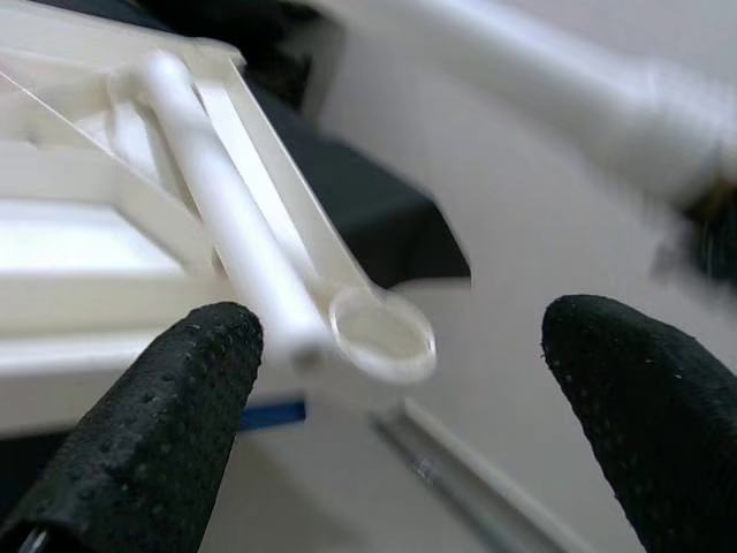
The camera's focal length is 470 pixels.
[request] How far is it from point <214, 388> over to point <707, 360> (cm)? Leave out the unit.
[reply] 7.6
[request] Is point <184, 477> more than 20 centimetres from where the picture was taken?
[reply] No.
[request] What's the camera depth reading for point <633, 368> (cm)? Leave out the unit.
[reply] 7.5
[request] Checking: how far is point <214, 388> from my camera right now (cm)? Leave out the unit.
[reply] 7.7
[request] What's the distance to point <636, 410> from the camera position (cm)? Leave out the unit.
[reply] 7.4
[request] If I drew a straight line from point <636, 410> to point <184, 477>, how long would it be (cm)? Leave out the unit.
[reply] 6.9
